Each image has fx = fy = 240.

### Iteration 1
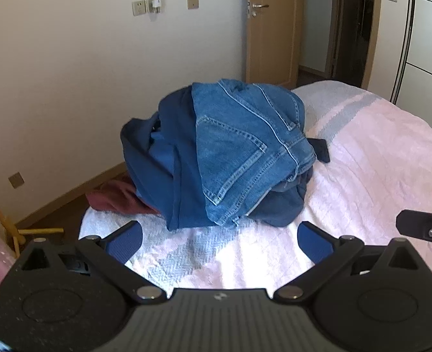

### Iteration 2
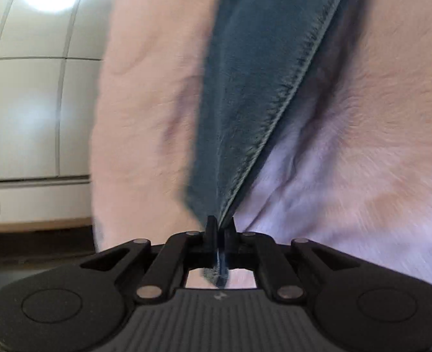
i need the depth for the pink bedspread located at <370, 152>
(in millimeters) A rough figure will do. 122
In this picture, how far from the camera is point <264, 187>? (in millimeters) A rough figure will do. 183
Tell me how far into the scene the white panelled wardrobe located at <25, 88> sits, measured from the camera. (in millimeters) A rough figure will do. 1352
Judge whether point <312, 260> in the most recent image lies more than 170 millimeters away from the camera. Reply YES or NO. NO
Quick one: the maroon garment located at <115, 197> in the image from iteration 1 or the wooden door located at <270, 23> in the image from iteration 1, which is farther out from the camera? wooden door
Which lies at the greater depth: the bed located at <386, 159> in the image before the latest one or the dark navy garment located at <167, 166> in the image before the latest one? bed
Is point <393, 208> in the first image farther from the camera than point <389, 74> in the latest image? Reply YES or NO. YES
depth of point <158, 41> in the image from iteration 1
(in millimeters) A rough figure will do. 1173
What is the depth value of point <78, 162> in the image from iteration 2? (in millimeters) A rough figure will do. 1692
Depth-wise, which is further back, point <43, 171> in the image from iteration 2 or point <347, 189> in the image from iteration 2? point <43, 171> in the image from iteration 2
